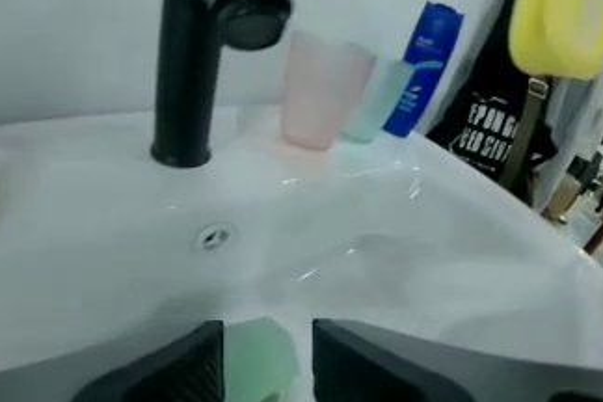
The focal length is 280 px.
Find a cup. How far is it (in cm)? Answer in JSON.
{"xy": [328, 75], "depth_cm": 22.5}
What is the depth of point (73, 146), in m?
0.19
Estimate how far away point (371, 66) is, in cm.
23.0
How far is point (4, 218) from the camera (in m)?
0.13
